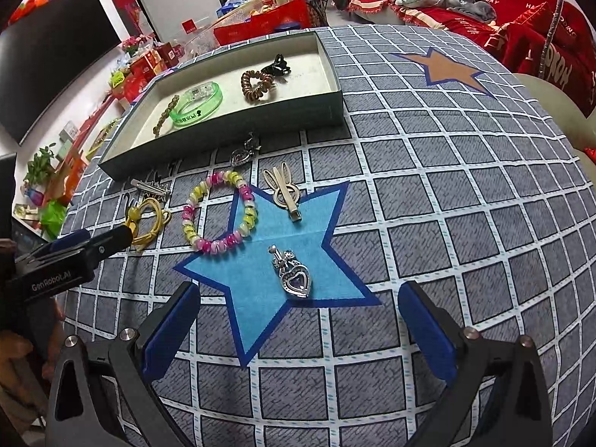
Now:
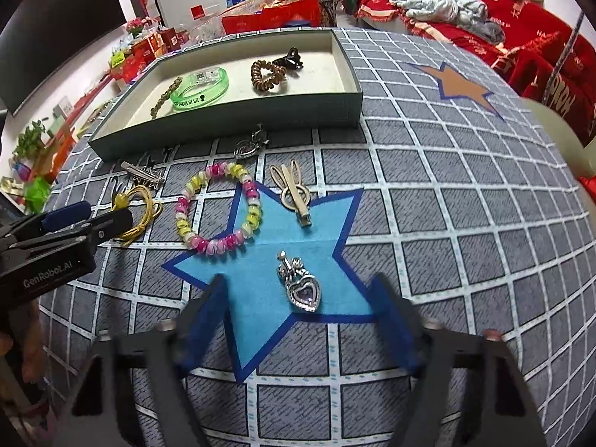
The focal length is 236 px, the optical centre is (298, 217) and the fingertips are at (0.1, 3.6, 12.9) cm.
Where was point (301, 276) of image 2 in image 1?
[293, 265]
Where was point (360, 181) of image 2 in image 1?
[346, 175]
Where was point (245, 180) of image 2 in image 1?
[241, 185]
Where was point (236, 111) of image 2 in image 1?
[230, 122]
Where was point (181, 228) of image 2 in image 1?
[188, 233]
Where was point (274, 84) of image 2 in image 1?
[263, 92]
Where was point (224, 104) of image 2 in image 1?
[219, 117]
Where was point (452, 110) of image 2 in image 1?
[439, 94]
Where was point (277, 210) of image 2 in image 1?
[270, 209]
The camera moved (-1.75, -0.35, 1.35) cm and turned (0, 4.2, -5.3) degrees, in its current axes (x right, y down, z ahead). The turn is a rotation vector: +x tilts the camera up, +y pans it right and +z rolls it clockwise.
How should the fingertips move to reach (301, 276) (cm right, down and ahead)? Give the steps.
In image 1: (293, 265)
Lens distortion: small
Without the rotation = (293, 265) rotated by (0, -4.2, 5.3) degrees = (271, 264)
Parallax in x = 271 - 301 = -30 px
Pixels from centre = 271 - 298 = -27 px
Depth = (focal length * move right - pixels from centre * move ahead) / parallax = (236 * (-1.75) - (-27) * 1.35) / (-30) = (-413 - (-36.45)) / (-30) = -376.55 / (-30) = 12.6 cm
Right of the camera = (x - centre x) * depth / focal length = (301 - 298) * 12.6 / 236 = 0.2 cm
Down from the camera = (y - centre y) * depth / focal length = (276 - 217) * 12.6 / 236 = 3.1 cm
From the fingertips = (right, down, depth) - fingertips = (0.2, 3.1, 12.6) - (0.1, 3.6, 12.9) = (0.1, -0.5, -0.3) cm
Between the fingers? yes
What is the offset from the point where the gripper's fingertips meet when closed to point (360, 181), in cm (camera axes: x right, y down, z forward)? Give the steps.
In image 1: (346, 175)
Lens distortion: small
Without the rotation = (346, 175) rotated by (0, -4.2, 5.3) degrees = (332, 179)
Parallax in x = 332 - 360 = -28 px
Pixels from centre = 332 - 298 = 34 px
Depth = (focal length * move right - pixels from centre * move ahead) / parallax = (236 * (-1.75) - 34 * 1.35) / (-28) = (-413 - 45.9) / (-28) = -458.9 / (-28) = 16.4 cm
Right of the camera: about 4.5 cm
Down from the camera: about -2.6 cm
From the fingertips = (right, down, depth) - fingertips = (4.5, -2.6, 16.4) - (0.1, 3.6, 12.9) = (4.4, -6.2, 3.5) cm
Between the fingers? no
